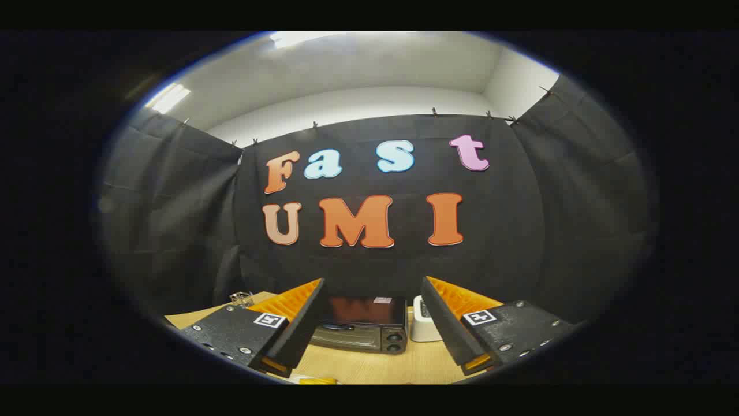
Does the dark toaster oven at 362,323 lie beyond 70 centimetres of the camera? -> no
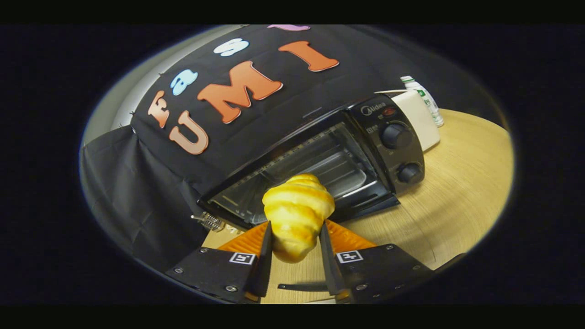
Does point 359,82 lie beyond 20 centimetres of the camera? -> yes
